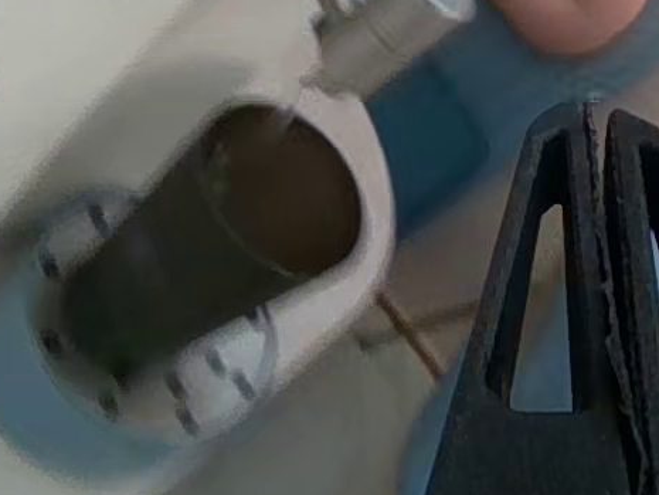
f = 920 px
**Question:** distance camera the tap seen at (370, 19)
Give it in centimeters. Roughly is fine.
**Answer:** around 31 cm

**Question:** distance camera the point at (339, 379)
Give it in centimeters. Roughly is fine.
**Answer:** around 162 cm

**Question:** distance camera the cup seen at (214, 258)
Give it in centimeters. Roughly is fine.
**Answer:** around 36 cm

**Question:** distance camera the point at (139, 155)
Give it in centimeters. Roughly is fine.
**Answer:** around 44 cm

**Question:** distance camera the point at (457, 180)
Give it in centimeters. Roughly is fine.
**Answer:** around 137 cm

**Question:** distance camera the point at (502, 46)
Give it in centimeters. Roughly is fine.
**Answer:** around 133 cm

